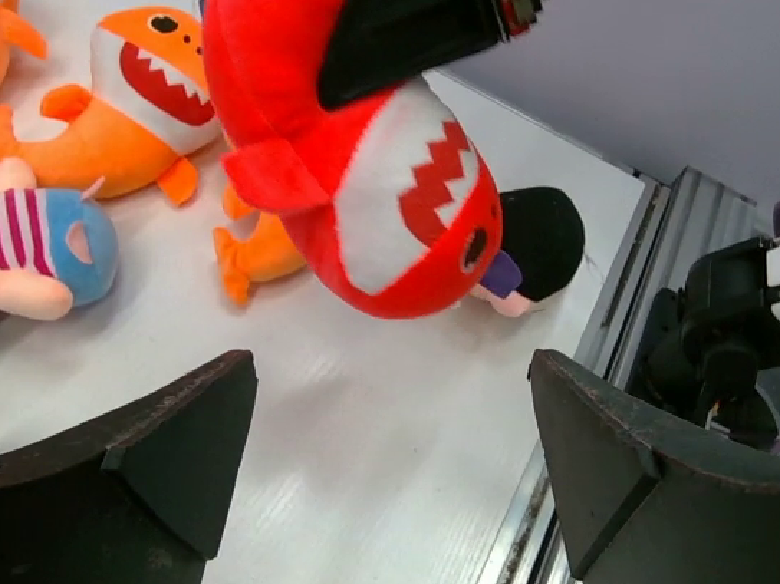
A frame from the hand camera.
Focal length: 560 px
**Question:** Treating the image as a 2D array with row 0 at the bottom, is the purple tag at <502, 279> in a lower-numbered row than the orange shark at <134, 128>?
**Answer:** yes

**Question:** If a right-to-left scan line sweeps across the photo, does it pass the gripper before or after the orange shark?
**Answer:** before

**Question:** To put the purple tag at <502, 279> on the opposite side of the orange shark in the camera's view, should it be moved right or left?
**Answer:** left

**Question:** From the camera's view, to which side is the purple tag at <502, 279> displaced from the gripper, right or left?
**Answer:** right

